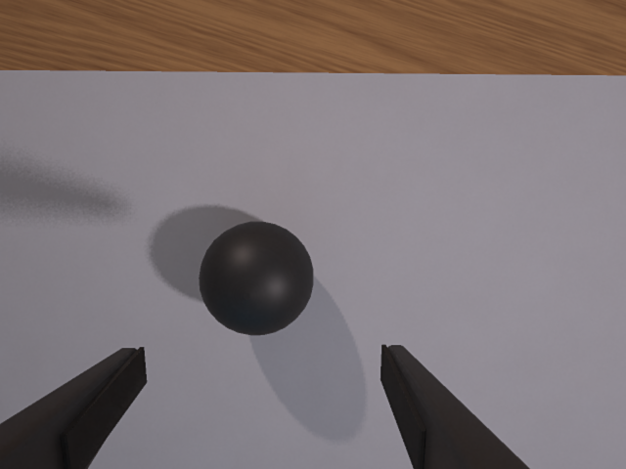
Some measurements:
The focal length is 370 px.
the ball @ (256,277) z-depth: 19 cm
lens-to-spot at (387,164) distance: 24 cm
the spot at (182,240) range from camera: 25 cm
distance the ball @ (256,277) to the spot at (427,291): 13 cm
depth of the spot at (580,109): 23 cm
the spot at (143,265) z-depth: 25 cm
